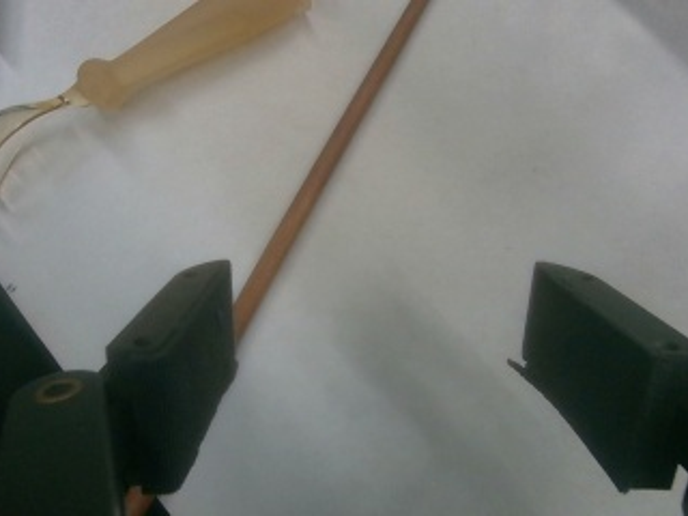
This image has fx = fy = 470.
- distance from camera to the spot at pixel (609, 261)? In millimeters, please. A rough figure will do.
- 147 millimetres
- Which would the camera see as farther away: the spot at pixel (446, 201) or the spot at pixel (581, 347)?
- the spot at pixel (446, 201)
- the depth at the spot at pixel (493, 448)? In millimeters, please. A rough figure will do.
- 139 millimetres
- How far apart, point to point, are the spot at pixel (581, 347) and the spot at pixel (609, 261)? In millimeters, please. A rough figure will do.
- 81 millimetres
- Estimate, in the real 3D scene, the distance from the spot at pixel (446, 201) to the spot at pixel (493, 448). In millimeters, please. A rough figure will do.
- 77 millimetres
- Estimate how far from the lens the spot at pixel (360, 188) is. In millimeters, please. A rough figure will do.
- 152 millimetres
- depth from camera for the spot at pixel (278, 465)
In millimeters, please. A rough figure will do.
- 138 millimetres
